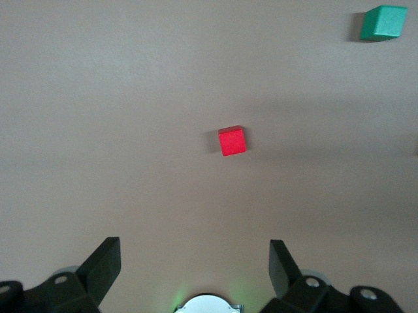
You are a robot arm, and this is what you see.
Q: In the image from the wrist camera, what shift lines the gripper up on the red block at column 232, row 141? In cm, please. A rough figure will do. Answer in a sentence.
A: The move is 5 cm right and 7 cm up.
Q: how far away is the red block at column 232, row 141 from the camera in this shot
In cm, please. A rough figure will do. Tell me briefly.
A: Depth: 52 cm.
